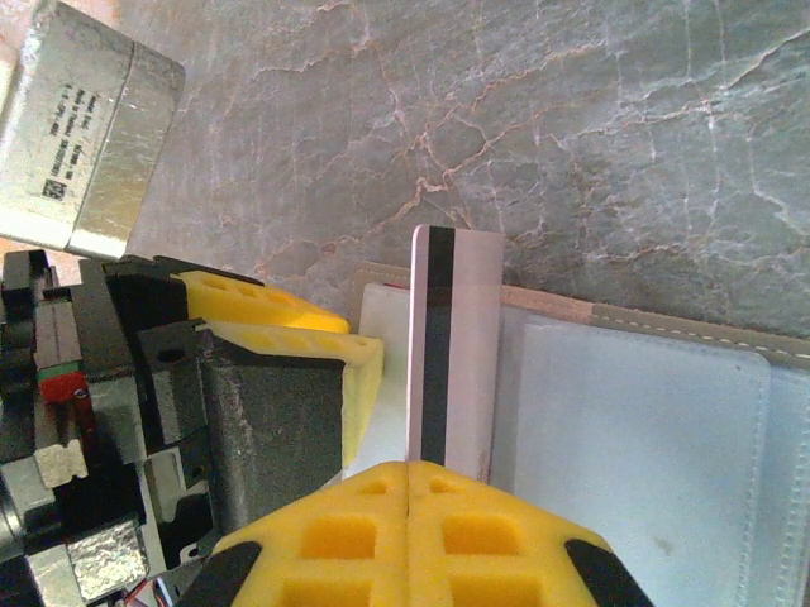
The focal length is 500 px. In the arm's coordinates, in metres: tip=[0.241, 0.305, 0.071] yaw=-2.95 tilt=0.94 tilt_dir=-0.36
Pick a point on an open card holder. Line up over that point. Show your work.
Open card holder: pixel (633, 430)
Spot straight below the gripper: (569, 432)
Gap right in the image ≈ 0.017 m
Gap up in the image ≈ 0.004 m
Image right, in the arm's axes = (cos(yaw), sin(yaw)) = (cos(-2.95), sin(-2.95)) = (-0.982, -0.190)
Image up, in the arm's axes = (-sin(yaw), cos(yaw)) = (0.190, -0.982)
Move = gap right × image right + gap up × image up = 0.017 × (-0.982, -0.190) + 0.004 × (0.190, -0.982) = (-0.016, -0.007) m
Goal = tip + move = (0.241, 0.305) + (-0.016, -0.007) = (0.225, 0.298) m
Distance to move = √((-0.016)² + (-0.007)²) = 0.017 m
Lined up already (within 0.02 m)? 0.017 < 0.02, so yes
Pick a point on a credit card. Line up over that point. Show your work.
Credit card: pixel (456, 329)
Spot straight below the gripper: (569, 432)
Gap right in the image ≈ -0.013 m
Gap up in the image ≈ 0.027 m
Image right, in the arm's axes = (cos(yaw), sin(yaw)) = (cos(-2.95), sin(-2.95)) = (-0.982, -0.190)
Image up, in the arm's axes = (-sin(yaw), cos(yaw)) = (0.190, -0.982)
Move = gap right × image right + gap up × image up = -0.013 × (-0.982, -0.190) + 0.027 × (0.190, -0.982) = (0.018, -0.024) m
Goal = tip + move = (0.241, 0.305) + (0.018, -0.024) = (0.259, 0.281) m
Distance to move = √(0.018² + (-0.024)²) = 0.030 m
Lined up already (within 0.02 m)? 0.030 ≥ 0.02, so no
